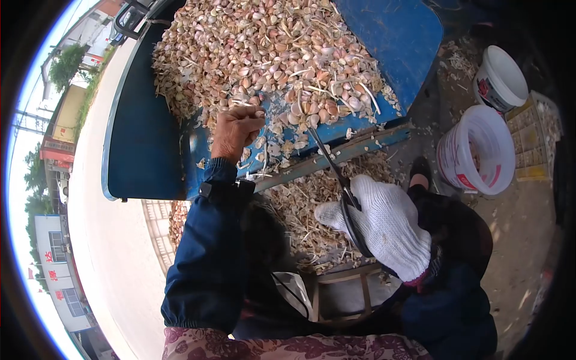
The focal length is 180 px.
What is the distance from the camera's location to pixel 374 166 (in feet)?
2.172

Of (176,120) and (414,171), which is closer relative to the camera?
(176,120)

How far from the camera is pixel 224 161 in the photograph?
28.3 cm

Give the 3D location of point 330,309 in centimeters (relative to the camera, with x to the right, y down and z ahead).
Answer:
(19.2, 57.5, 68.7)

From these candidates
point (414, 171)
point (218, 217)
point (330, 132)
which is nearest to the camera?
point (218, 217)

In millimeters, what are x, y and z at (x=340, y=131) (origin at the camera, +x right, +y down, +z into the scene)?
(105, -105, 352)

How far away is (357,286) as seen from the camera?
666 mm

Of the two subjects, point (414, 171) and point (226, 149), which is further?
point (414, 171)

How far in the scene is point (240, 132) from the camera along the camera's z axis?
0.962ft

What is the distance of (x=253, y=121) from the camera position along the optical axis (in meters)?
0.313

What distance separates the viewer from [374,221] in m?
0.168

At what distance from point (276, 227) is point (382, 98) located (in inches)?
24.61

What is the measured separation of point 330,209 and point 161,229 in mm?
896

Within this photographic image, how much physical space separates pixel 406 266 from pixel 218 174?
285 millimetres

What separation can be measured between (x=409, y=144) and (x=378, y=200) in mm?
607

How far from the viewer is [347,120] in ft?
1.138

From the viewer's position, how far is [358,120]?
0.340 metres

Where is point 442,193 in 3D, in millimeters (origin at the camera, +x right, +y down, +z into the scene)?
(631, 38, 555)

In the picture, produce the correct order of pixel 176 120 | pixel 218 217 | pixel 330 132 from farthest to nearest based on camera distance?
pixel 176 120, pixel 330 132, pixel 218 217

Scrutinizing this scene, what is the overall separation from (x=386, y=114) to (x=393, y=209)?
0.246 meters

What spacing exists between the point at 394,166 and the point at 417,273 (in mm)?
599

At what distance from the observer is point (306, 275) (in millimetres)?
688
